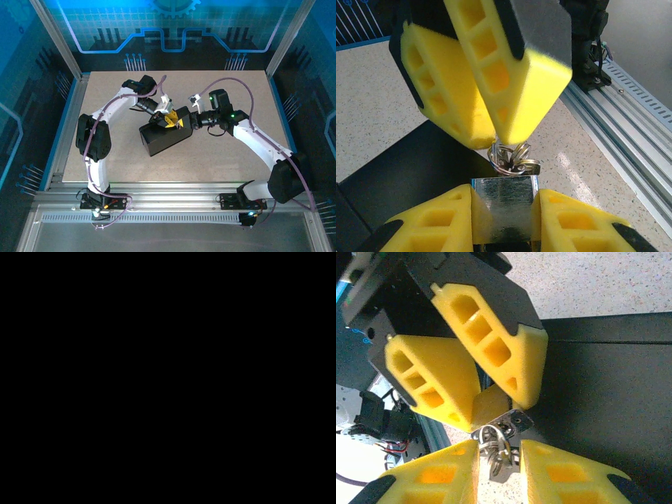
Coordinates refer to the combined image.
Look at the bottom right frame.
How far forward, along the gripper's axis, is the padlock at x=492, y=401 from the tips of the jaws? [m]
0.027 m forward.

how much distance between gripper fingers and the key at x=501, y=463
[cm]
0.8 cm away.

